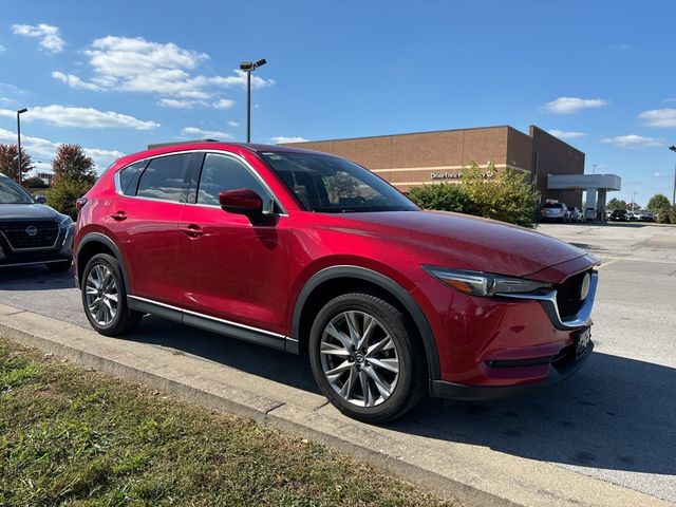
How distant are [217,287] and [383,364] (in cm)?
144

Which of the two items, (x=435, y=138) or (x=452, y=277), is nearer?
(x=452, y=277)

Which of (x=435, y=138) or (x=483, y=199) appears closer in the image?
(x=483, y=199)

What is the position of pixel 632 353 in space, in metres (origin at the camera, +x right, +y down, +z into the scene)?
(2.69, 0.91, 4.96)

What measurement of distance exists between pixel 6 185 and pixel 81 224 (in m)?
4.99

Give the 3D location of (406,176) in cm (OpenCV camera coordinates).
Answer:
(627, -705, 5003)

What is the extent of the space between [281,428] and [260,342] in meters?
0.68

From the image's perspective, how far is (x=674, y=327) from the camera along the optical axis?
19.8 feet

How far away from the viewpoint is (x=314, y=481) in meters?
2.66

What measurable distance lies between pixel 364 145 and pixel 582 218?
21.8 m

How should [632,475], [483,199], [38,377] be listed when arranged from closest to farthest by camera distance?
[632,475] → [38,377] → [483,199]

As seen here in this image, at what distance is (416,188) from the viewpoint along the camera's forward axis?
1769cm

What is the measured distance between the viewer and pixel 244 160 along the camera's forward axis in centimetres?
403

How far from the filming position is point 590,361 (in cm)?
465

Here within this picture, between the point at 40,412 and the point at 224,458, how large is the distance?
133cm

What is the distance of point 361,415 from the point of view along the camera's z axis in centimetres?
325

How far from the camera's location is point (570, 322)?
3.13 metres

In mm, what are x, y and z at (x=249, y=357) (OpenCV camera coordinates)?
(-738, 871, 4547)

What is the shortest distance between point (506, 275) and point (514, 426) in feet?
3.50

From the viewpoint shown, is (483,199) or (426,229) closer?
(426,229)

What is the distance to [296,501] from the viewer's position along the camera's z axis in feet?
8.15

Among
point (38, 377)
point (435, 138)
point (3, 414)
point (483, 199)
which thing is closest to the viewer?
point (3, 414)

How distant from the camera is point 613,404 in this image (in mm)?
3740
